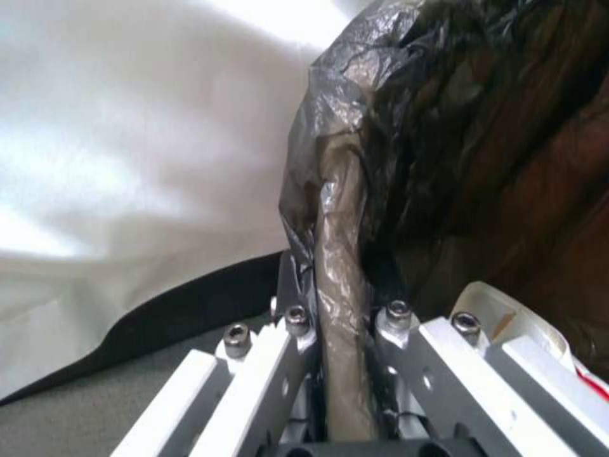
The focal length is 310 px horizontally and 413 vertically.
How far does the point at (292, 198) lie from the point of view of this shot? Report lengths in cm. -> 12.8cm.
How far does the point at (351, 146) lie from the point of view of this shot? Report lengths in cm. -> 11.0cm.
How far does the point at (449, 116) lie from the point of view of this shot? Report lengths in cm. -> 14.5cm.
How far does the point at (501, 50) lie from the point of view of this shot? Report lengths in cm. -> 13.5cm.
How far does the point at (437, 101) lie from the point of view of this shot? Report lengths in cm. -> 13.9cm.
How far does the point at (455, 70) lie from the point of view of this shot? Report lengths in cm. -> 13.3cm.
